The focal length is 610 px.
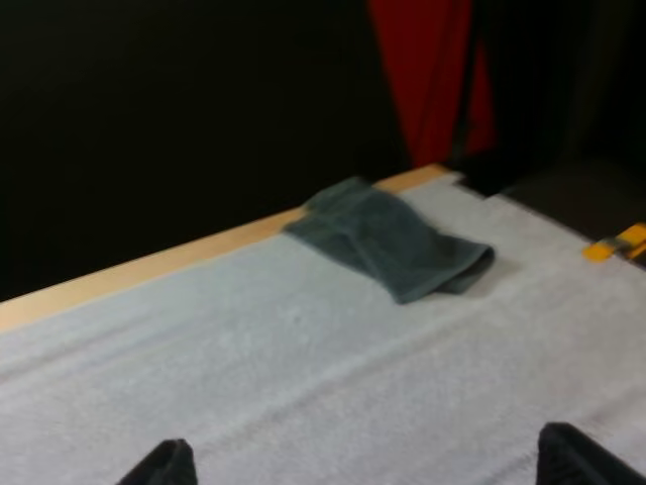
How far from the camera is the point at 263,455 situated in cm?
49.7

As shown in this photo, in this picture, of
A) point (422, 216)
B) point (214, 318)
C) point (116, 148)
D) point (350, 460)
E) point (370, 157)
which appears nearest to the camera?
point (350, 460)

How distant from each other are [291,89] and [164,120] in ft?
0.92

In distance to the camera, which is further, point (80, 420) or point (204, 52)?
point (204, 52)

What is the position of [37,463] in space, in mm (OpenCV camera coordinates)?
(-238, 168, 495)

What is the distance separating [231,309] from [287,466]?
21.8 cm

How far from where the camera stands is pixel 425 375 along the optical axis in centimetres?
57.1

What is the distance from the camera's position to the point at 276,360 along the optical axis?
591 millimetres

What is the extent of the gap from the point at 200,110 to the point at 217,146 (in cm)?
8.0

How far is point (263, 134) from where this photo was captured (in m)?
1.30

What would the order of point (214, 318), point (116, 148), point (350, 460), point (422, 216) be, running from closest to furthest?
1. point (350, 460)
2. point (214, 318)
3. point (422, 216)
4. point (116, 148)

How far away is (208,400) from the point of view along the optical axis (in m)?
0.55

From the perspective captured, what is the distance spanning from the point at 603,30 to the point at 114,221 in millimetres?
972

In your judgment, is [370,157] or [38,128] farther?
[370,157]

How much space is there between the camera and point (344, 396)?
55.0 cm

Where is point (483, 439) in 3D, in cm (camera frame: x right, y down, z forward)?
(12.0, 15.2, 50.4)

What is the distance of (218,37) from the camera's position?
1168 mm

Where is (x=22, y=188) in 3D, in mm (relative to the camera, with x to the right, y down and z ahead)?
(-545, -112, 1078)

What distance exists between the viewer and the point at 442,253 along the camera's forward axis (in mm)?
742

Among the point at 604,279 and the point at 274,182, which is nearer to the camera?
the point at 604,279

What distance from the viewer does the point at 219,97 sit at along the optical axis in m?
1.21

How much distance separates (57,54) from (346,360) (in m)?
0.77

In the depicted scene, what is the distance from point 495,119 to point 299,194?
1.774 feet
